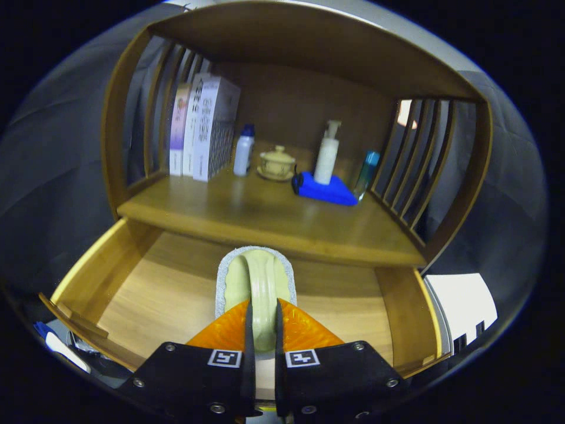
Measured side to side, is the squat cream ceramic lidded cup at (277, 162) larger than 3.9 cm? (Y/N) Y
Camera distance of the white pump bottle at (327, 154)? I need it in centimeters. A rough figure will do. ~41 cm
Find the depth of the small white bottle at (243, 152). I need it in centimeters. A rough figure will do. ~39 cm
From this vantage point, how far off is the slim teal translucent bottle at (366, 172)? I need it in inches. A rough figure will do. ~16 in
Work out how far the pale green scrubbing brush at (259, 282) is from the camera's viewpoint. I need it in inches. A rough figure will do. ~6 in
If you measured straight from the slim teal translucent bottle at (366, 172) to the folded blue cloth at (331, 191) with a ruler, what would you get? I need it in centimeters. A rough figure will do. ~13 cm
